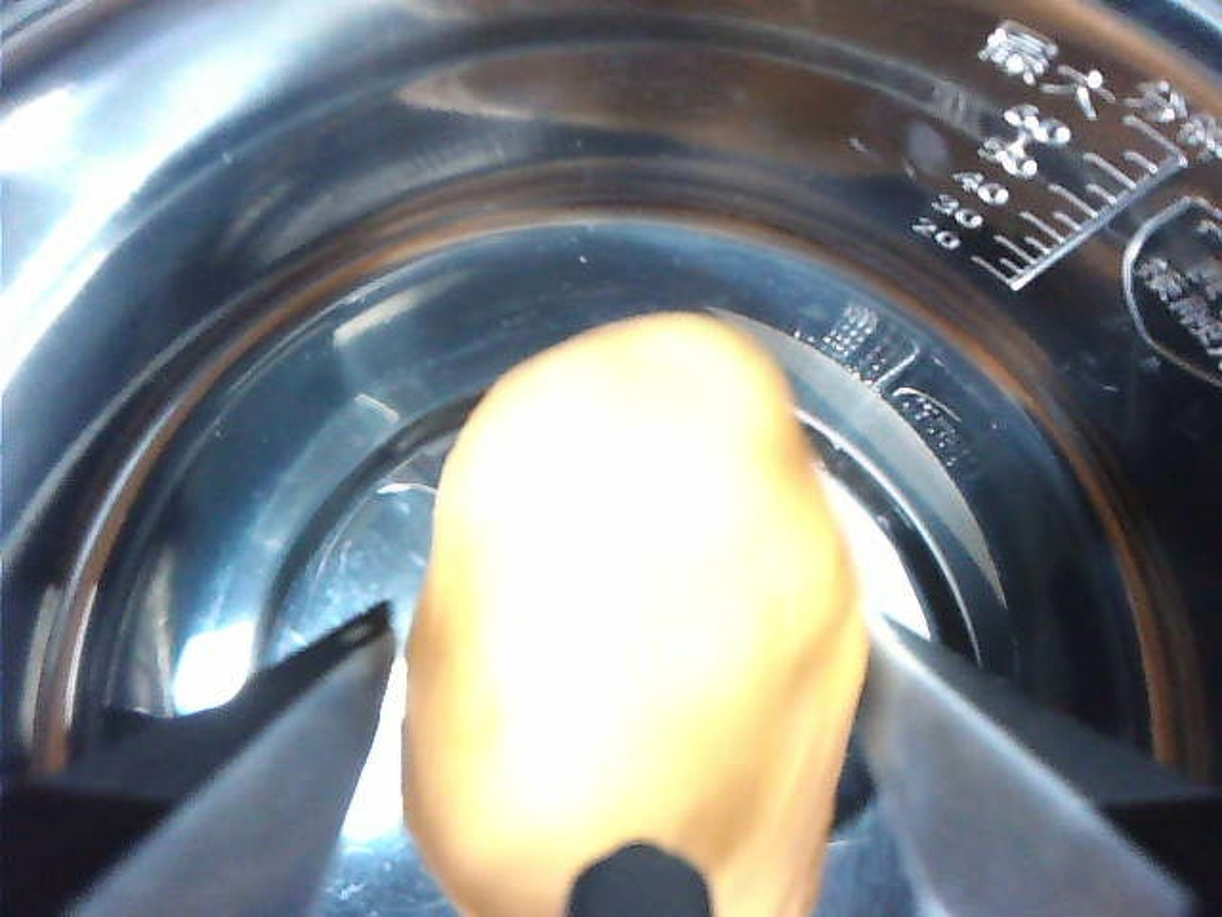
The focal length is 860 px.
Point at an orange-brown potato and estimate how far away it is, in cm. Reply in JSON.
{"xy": [623, 556], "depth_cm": 9.2}
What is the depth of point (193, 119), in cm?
9.9
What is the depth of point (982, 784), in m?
0.090
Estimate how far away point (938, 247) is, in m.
0.129
